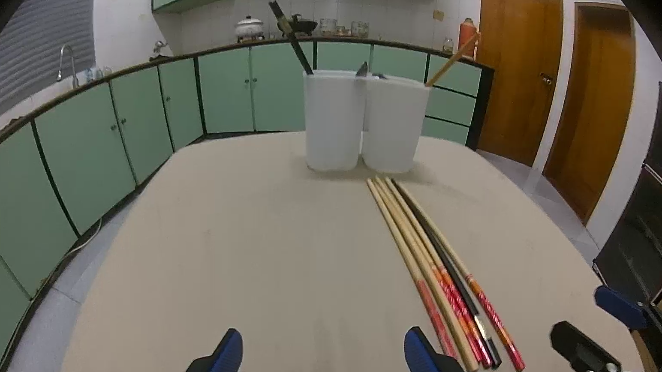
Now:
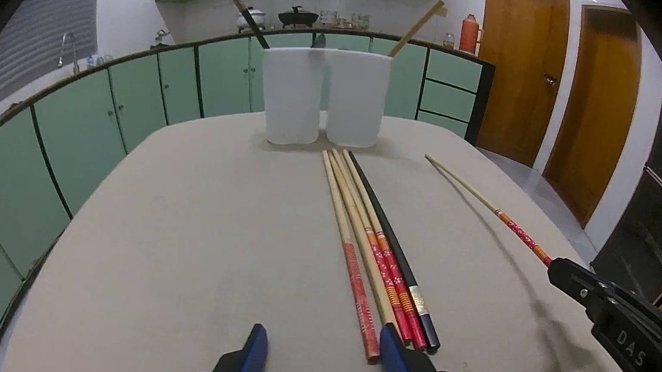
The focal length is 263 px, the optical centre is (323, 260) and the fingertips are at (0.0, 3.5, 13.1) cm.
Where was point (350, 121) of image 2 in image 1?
[388, 148]
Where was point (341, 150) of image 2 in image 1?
[383, 178]
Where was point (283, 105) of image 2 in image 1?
[326, 133]
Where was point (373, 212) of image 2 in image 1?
[432, 247]
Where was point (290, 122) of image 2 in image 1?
[333, 150]
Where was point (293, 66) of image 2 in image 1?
[337, 94]
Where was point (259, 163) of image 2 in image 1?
[302, 190]
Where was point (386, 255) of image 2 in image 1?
[451, 289]
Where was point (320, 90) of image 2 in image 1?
[362, 119]
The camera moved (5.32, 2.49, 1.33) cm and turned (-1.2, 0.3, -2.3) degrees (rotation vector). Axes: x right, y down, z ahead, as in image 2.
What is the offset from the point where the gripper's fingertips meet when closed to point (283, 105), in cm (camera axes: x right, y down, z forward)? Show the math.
Match in image 1: (326, 133)
Lens distortion: too large to triangulate
Depth by eye ≈ 25.6 cm
Right of the camera ≈ -4.5 cm
Down from the camera ≈ -17.4 cm
From the fingertips = (right, down, depth) − fingertips = (-4.5, -17.4, 25.6) − (0.0, 3.5, 13.1) = (-4.5, -20.9, 12.5) cm
Between the fingers? no
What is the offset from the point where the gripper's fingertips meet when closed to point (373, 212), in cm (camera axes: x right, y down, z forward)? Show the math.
Match in image 1: (432, 247)
Lens distortion: too large to triangulate
Depth by eye ≈ 19.8 cm
Right of the camera ≈ 3.9 cm
Down from the camera ≈ -3.7 cm
From the fingertips = (right, down, depth) − fingertips = (3.9, -3.7, 19.8) − (0.0, 3.5, 13.1) = (3.9, -7.2, 6.7) cm
Between the fingers? no
